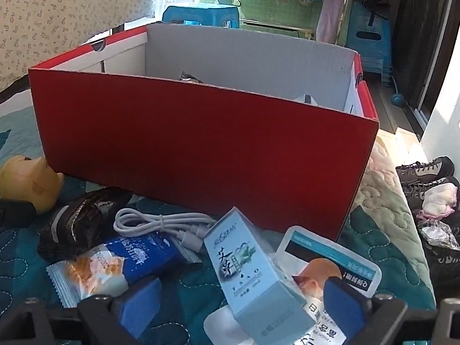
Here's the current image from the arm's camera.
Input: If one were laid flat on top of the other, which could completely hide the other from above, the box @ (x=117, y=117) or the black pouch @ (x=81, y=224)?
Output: the box
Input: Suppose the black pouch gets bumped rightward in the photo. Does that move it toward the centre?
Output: yes
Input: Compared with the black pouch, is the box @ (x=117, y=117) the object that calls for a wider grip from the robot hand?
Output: yes
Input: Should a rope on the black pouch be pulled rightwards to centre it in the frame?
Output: yes
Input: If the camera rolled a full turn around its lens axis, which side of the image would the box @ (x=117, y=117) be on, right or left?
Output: left
